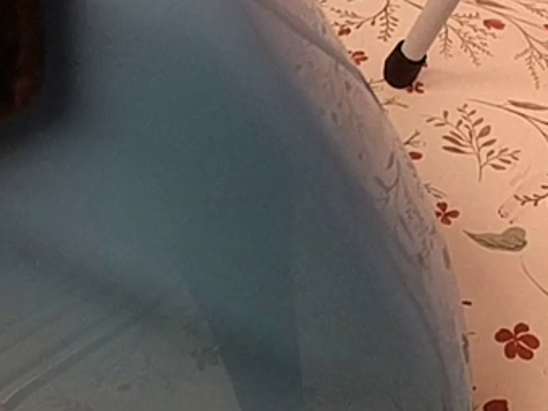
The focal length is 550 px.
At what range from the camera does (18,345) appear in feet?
0.219

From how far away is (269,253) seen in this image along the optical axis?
66 mm

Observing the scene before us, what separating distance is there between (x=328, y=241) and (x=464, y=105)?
0.244 meters

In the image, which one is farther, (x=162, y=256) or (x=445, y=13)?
(x=445, y=13)

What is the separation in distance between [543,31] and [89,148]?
362 millimetres

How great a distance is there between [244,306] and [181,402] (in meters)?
0.023

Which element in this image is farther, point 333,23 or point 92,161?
point 333,23

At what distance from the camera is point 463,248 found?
8.86 inches

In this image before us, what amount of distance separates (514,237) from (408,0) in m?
0.213

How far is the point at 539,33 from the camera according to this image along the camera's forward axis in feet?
1.082

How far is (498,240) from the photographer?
0.739ft

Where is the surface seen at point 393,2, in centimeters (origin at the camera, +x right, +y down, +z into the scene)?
(8.4, -14.5, 36.8)

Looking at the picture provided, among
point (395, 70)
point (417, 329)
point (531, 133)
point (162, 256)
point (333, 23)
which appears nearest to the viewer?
point (162, 256)

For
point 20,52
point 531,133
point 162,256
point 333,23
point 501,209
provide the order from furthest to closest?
1. point 333,23
2. point 531,133
3. point 501,209
4. point 162,256
5. point 20,52

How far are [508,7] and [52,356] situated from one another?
38.3cm

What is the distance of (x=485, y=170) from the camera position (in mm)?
253

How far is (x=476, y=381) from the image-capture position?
18.5cm

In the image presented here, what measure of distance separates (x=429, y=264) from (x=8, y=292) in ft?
0.227

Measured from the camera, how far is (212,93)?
5.2cm

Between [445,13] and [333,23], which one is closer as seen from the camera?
[445,13]

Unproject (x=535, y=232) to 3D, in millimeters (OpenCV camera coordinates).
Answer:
(116, 10, 226)

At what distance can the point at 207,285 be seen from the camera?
66mm

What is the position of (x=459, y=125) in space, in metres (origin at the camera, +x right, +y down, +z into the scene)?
(0.096, -0.043, 0.275)
